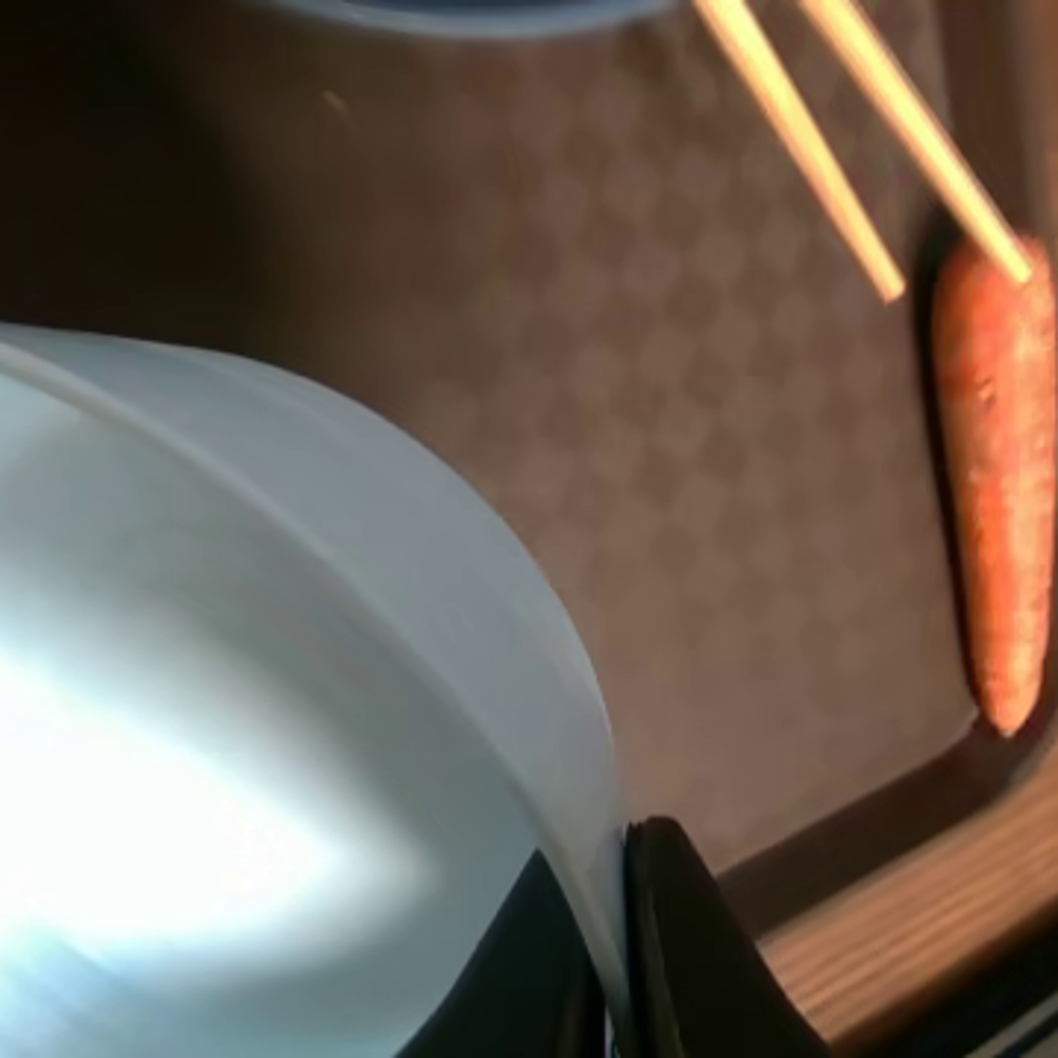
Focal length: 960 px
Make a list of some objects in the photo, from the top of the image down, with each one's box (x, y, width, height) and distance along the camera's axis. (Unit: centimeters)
wooden chopstick: [697, 0, 208, 300]; 14.6 cm
wooden chopstick: [802, 0, 232, 285]; 15.2 cm
orange carrot: [932, 238, 126, 497]; 22.1 cm

